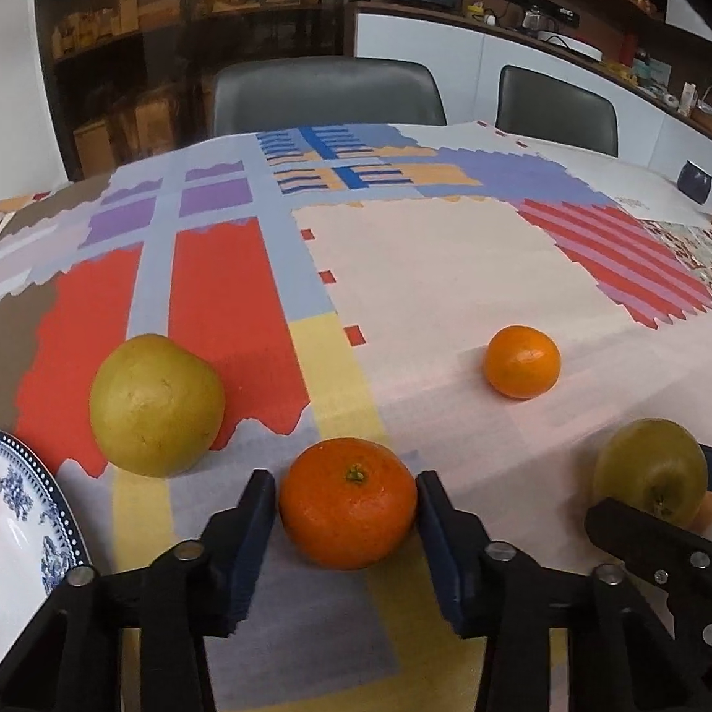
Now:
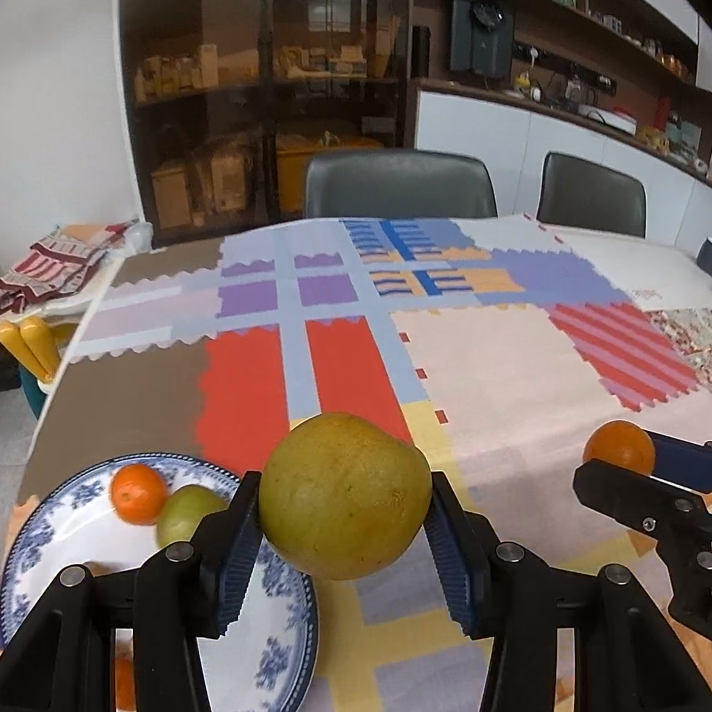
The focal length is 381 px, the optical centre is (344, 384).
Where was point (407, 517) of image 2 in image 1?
moved
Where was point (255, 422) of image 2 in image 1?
[81, 370]
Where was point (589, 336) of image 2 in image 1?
[573, 234]
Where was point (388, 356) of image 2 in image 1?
[279, 260]
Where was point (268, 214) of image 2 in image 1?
hidden
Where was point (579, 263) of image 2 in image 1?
[549, 166]
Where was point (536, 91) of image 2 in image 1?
[490, 18]
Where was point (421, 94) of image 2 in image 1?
[360, 16]
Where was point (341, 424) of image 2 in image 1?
moved
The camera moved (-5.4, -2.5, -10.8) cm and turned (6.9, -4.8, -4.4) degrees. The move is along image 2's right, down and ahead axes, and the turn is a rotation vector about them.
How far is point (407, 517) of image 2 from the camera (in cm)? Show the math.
Same point in image 1: it moved, so can't triangulate
Depth by eye ≈ 9.2 cm
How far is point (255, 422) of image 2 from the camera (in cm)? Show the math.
Same point in image 1: (81, 370)
Lens distortion: too large to triangulate
Depth by eye ≈ 28.1 cm
